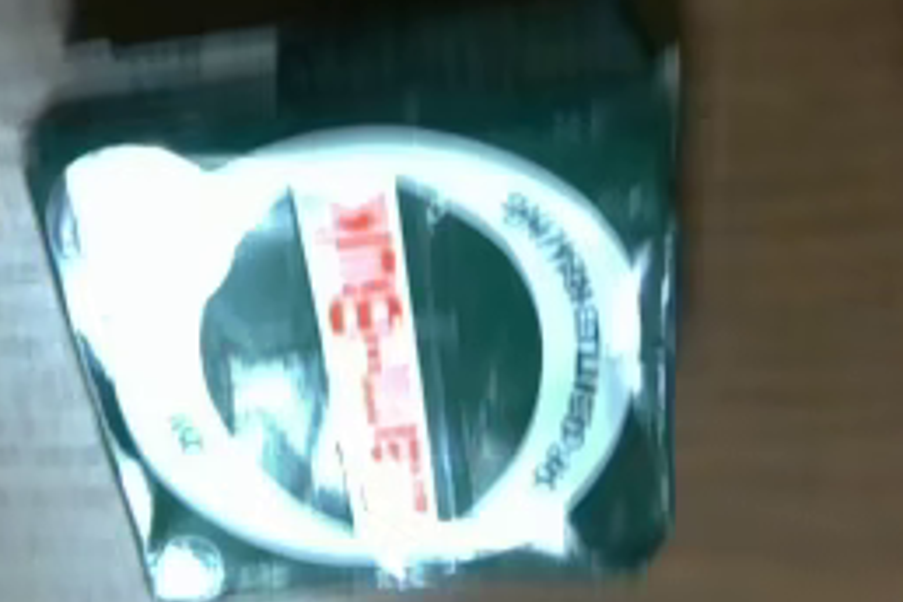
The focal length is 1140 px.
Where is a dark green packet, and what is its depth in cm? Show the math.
Pixel: (330, 194)
Opposite edges: (77, 344), (681, 269)
Span in the image = sqrt((681 - 77)^2 + (344 - 269)^2) = 609 px
Actual span: about 6.2 cm
Depth = focal length * actual span / span in the image = 1140 * 6.2 / 609 = 11.6 cm
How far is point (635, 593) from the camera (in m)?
0.168
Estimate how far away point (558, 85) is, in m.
0.105
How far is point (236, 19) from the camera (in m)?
0.125
